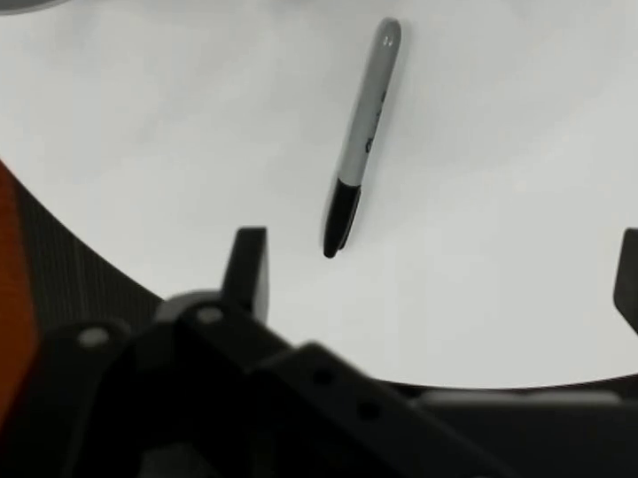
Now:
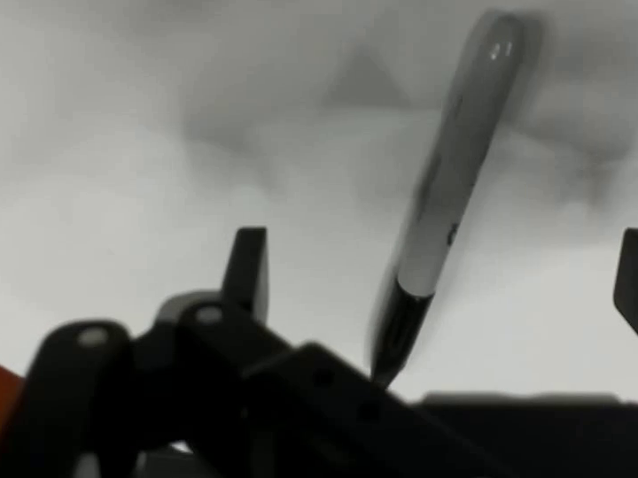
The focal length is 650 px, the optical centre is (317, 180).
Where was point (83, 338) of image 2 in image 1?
on the gripper
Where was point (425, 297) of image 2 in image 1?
[355, 187]
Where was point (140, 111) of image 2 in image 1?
[198, 68]
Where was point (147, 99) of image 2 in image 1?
[202, 61]
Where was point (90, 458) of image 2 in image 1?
on the gripper
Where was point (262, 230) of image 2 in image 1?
on the gripper
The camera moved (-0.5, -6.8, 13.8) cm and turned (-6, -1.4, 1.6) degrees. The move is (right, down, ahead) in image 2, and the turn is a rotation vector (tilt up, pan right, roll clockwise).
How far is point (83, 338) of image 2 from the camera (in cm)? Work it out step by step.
Match in image 1: it moves with the camera, so can't triangulate
Estimated depth ≈ 10.6 cm
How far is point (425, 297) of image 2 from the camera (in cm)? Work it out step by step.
Match in image 1: (355, 187)
Lens distortion: small
With the camera's turn undone = (355, 187) rotated by (6, 1.4, -1.6) degrees = (370, 117)
Parallax in y = 117 - 297 = -180 px
Pixels from centre = 117 - 180 = -63 px
Depth = (focal length * move down - pixels from centre * move ahead) / parallax = (650 * (-6.8) - (-63) * 13.8) / (-180) = (-4420 - (-869.4)) / (-180) = -3550.6 / (-180) = 19.7 cm
